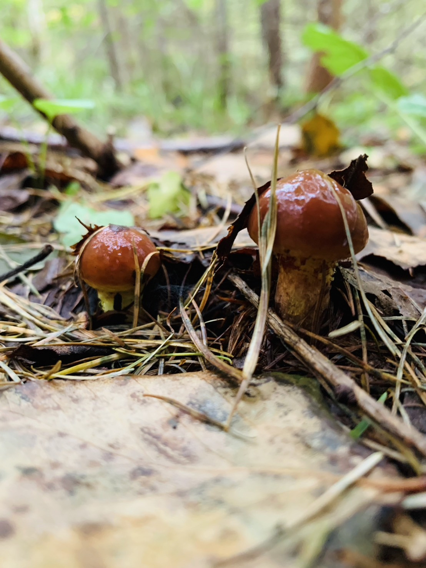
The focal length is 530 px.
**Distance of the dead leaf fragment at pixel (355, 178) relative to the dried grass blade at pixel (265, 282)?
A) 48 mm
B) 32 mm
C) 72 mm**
A)

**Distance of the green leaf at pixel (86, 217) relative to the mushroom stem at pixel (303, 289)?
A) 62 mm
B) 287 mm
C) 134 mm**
C)

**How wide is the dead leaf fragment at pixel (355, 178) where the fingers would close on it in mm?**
12 mm.

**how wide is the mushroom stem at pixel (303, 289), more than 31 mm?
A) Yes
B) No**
B)

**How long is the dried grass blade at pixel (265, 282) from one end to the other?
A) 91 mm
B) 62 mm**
A)

